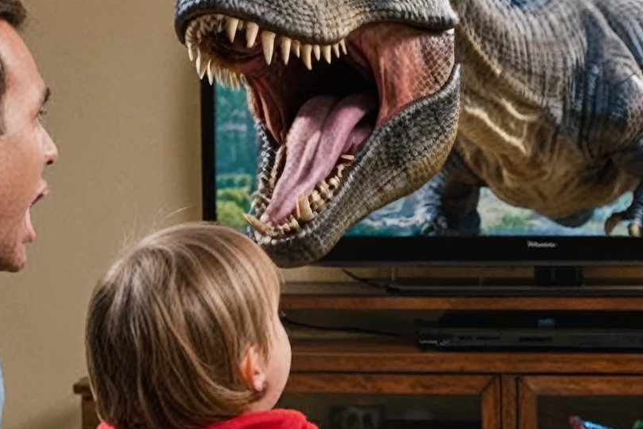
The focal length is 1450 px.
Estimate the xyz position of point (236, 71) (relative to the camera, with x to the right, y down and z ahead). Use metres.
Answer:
(-0.13, -0.22, 2.24)

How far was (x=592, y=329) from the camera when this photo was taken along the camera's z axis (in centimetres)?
344

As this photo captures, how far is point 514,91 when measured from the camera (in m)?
2.81

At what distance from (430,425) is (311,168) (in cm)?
148

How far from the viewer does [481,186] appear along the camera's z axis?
3.61 m

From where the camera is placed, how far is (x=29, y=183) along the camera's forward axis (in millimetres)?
1395

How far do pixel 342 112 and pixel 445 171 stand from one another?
1295mm

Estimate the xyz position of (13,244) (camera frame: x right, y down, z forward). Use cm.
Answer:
(-30, 3, 142)

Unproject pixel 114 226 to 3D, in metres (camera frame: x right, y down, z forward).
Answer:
(-0.57, 0.03, 4.07)

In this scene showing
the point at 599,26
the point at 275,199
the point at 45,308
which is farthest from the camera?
the point at 45,308

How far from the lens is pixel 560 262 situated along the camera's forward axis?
363 centimetres

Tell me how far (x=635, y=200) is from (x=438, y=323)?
1.85 feet

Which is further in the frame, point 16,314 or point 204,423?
point 16,314

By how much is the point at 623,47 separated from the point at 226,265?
2160mm

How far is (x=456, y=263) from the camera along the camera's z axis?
3.65 meters

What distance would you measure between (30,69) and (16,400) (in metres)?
2.91

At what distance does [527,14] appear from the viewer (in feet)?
9.78

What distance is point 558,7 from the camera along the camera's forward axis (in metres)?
3.15

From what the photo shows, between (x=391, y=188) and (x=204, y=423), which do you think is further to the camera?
(x=391, y=188)

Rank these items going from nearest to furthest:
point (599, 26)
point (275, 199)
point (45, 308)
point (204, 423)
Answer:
1. point (204, 423)
2. point (275, 199)
3. point (599, 26)
4. point (45, 308)

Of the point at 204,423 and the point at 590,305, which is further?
the point at 590,305

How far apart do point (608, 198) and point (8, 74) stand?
7.71ft

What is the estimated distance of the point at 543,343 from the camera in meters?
3.43
